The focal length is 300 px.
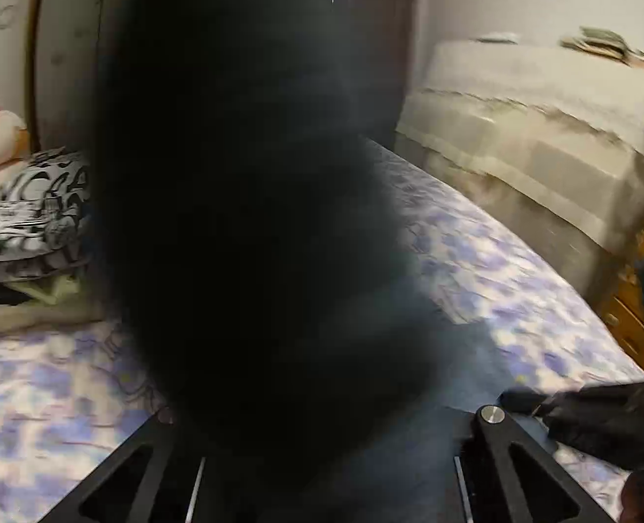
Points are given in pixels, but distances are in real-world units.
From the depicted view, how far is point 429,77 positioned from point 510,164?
3.167 feet

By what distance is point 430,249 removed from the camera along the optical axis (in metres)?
0.503

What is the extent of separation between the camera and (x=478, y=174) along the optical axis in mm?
1122

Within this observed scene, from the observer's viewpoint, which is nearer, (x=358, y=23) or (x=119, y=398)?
(x=119, y=398)

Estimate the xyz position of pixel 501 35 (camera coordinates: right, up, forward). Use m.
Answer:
(0.992, 1.242, 1.101)

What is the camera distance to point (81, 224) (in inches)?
10.61

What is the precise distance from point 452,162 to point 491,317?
1127mm

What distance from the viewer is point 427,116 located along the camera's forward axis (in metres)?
1.460

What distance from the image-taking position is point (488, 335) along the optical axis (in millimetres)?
336

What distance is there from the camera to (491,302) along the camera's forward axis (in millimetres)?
387

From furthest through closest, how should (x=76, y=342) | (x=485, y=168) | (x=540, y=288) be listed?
(x=485, y=168) > (x=540, y=288) > (x=76, y=342)

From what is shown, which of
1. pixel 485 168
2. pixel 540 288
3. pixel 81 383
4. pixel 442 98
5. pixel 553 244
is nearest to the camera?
pixel 81 383

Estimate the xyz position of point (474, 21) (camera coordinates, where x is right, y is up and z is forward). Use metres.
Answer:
(0.986, 1.543, 1.311)

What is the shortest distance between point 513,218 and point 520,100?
0.526 meters

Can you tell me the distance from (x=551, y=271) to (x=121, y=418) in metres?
0.694

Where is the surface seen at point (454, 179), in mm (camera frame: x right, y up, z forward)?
(608, 376, 1272)

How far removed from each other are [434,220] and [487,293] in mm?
229

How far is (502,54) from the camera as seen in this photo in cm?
107.2

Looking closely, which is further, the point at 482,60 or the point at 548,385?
the point at 482,60

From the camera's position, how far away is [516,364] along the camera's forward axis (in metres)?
0.302

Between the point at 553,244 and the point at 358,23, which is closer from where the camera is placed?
the point at 553,244

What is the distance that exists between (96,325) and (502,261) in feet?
2.105

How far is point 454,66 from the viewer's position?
137.8cm
